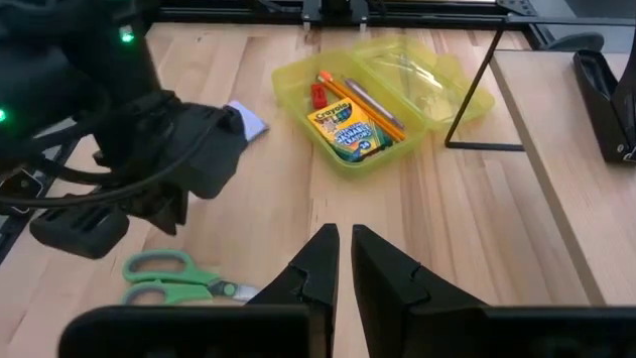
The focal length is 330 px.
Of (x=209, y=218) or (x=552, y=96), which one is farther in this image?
(x=209, y=218)

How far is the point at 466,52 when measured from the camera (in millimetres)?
594

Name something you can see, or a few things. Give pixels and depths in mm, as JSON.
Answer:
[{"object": "open yellow-green case", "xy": [372, 117], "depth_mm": 453}, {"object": "crayon box", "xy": [349, 133], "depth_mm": 428}]

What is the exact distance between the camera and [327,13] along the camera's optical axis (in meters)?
0.637

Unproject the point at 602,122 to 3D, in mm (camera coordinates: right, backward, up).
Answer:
(241, -268, 48)

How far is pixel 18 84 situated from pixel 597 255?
35.2 centimetres

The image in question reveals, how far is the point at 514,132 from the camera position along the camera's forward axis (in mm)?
473

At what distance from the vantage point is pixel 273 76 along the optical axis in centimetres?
50.4

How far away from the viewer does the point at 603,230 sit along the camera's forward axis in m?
0.229

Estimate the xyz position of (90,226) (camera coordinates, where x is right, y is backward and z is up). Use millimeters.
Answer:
(-146, -208, -30)

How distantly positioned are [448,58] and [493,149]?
0.207 metres

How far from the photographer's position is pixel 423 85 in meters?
0.532

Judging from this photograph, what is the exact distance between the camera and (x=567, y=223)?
9.13 inches

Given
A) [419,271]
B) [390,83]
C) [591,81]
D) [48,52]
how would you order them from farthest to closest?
[390,83] > [591,81] > [48,52] > [419,271]

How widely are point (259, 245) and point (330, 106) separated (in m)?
0.212

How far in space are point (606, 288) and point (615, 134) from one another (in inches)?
5.00

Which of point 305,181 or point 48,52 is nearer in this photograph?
point 48,52

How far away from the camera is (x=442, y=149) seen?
0.452 meters
